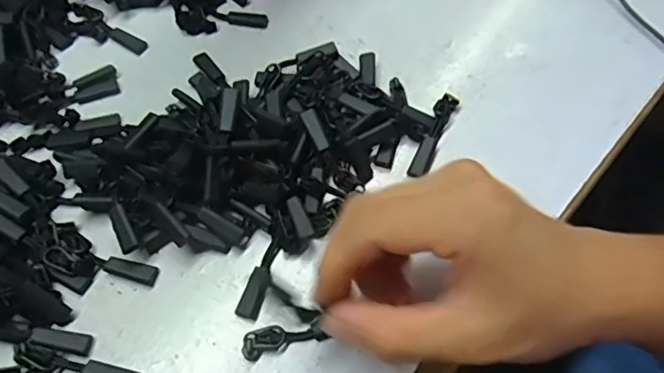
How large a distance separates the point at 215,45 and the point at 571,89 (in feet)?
0.684

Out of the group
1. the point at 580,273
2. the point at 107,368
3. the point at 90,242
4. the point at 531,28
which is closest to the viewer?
the point at 580,273

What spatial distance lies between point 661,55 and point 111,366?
337 mm

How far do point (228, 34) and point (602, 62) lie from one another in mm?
223

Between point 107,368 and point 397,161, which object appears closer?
point 107,368

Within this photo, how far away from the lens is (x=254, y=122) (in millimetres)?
275

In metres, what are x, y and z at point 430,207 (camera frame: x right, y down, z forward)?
(0.033, 0.007, 0.184)

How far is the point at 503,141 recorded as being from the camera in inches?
11.58

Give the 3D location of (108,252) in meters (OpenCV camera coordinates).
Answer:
(-0.106, 0.031, 0.261)

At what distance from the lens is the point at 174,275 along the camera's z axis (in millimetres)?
258

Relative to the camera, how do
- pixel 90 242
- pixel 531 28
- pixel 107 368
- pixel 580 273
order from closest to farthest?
pixel 580 273, pixel 107 368, pixel 90 242, pixel 531 28

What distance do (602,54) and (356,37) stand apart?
147 millimetres

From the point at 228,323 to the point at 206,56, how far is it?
158mm

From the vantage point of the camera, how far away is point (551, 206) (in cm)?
27.7

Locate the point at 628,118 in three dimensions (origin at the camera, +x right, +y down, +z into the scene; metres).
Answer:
(0.162, -0.037, 0.300)

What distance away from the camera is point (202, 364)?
0.238 m

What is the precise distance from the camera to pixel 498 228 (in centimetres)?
17.4

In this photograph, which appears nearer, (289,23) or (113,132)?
(113,132)

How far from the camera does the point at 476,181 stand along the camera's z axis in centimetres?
18.4

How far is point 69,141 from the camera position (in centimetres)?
28.6

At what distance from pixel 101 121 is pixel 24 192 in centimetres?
5.7

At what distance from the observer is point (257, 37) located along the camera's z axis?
0.332 m

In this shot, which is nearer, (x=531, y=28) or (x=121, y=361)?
(x=121, y=361)
